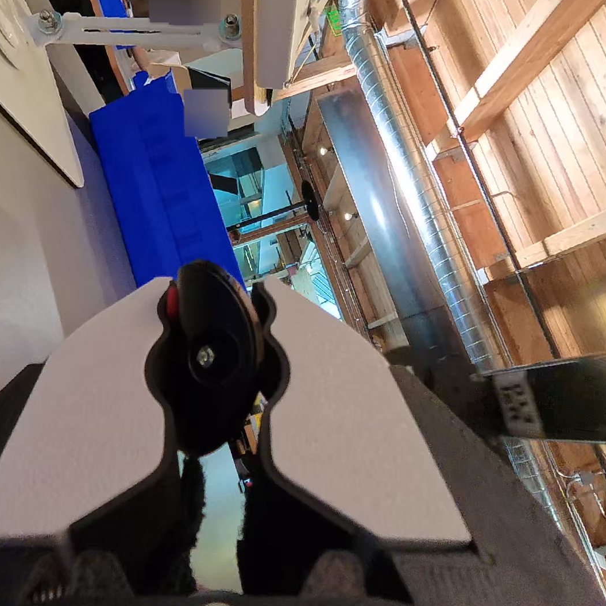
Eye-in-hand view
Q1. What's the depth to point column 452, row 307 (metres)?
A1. Roughly 4.270 m.

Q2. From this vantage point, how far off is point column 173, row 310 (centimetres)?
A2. Estimated at 10.6 cm.

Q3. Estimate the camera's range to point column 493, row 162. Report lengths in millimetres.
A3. Its depth is about 4533 mm.

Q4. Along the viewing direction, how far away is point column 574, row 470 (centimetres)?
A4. Roughly 441.1 cm from the viewpoint.

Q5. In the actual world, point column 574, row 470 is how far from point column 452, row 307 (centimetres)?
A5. About 172.9 cm, straight-line.

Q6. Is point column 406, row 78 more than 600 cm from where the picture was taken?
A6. No

